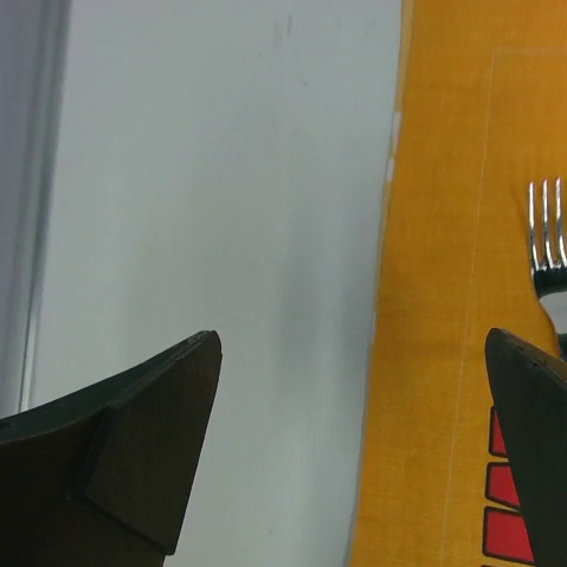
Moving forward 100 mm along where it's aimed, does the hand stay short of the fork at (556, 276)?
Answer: Nope.
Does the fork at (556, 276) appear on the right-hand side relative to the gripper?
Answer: Yep.
